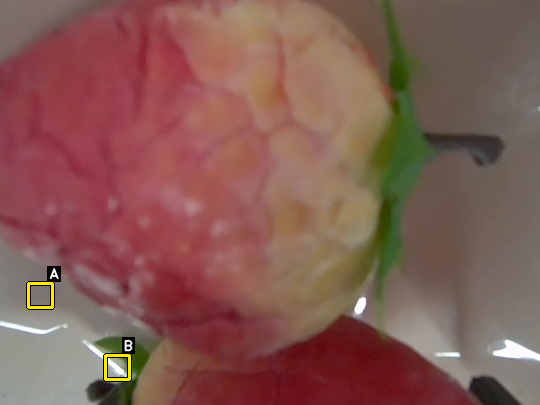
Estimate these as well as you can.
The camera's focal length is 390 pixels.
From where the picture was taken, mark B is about 116 millimetres away.
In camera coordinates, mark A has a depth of 107 millimetres.
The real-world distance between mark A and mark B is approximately 28 millimetres.
